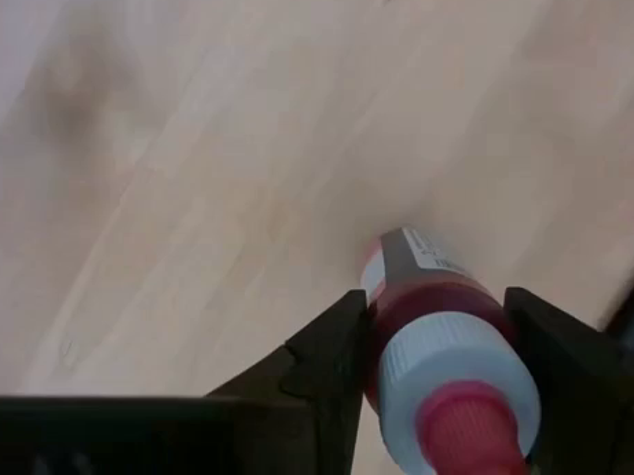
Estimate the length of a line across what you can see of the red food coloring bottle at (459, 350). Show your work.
Actual size ≈ 2.8 cm
Endpoints: (368, 355), (514, 348)
Size in pixels = √((514 - 368)² + (355 - 348)²) = 146 px
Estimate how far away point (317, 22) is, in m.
0.157
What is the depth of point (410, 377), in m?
0.073
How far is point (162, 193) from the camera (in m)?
0.163
